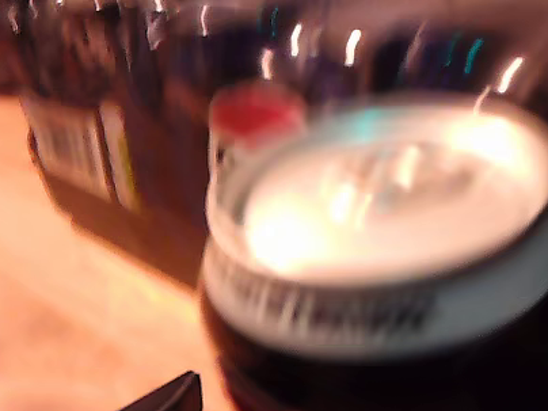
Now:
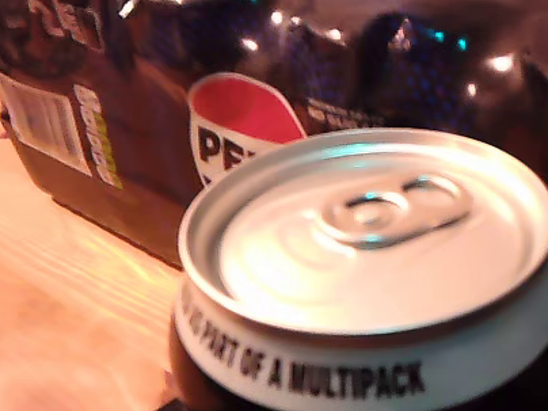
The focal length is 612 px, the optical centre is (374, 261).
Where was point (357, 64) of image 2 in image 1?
[370, 76]
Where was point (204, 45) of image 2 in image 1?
[226, 63]
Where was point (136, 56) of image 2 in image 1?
[159, 77]
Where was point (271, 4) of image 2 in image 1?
[292, 24]
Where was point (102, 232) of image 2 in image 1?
[116, 256]
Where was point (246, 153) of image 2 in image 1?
hidden
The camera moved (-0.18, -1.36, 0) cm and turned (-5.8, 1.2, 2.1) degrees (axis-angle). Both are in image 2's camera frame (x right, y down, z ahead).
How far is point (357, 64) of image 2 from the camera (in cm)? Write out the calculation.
Match in image 1: (370, 76)
Lens distortion: small
Without the rotation = (370, 76) rotated by (5.8, -1.2, -2.1) degrees = (349, 6)
Shift in y = 6 − 64 = -58 px
Pixels from centre = 6 − 261 = -255 px
Depth = (focal length × move down − pixels from centre × move ahead) / shift = (612 × (-1.36) − (-255) × 0) / (-58) = (-832.32 − 0) / (-58) = -832.32 / (-58) = 14.4 cm
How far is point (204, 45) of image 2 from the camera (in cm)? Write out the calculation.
Match in image 1: (226, 63)
Lens distortion: small
Without the rotation = (226, 63) rotated by (5.8, -1.2, -2.1) degrees = (198, -3)
Shift in y = -3 − 45 = -48 px
Pixels from centre = -3 − 261 = -264 px
Depth = (focal length × move down − pixels from centre × move ahead) / shift = (612 × (-1.36) − (-264) × 0) / (-48) = (-832.32 − 0) / (-48) = -832.32 / (-48) = 17.3 cm
